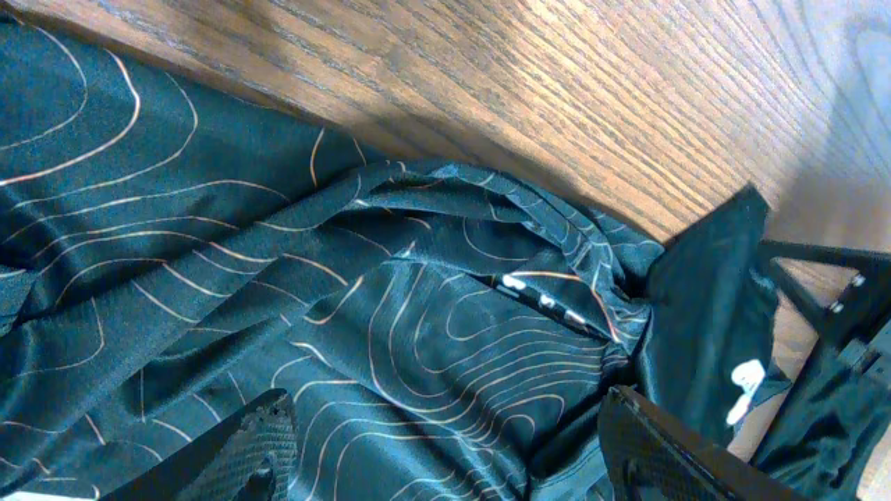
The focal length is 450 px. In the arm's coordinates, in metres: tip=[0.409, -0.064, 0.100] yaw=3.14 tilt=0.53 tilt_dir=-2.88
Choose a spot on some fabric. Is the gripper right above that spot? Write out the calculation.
Fabric: at (242, 259)
Where the gripper would land: (325, 269)
Offset right in the image ≈ -0.028 m
Offset up in the image ≈ 0.008 m
Image right, in the arm's axes = (cos(yaw), sin(yaw)) = (cos(3.14), sin(3.14)) = (-1.000, 0.002)
Image up, in the arm's axes = (-sin(yaw), cos(yaw)) = (-0.002, -1.000)
Move = offset right · image right + offset up · image up = -0.028 · (-1.000, 0.002) + 0.008 · (-0.002, -1.000) = (0.028, -0.008) m
Target = tip + move = (0.409, -0.064) + (0.028, -0.008) = (0.437, -0.072) m
Distance to move = √(0.028² + (-0.008)²) = 0.029 m
Lined up (within 0.02 m)? 0.029 ≥ 0.02, so no
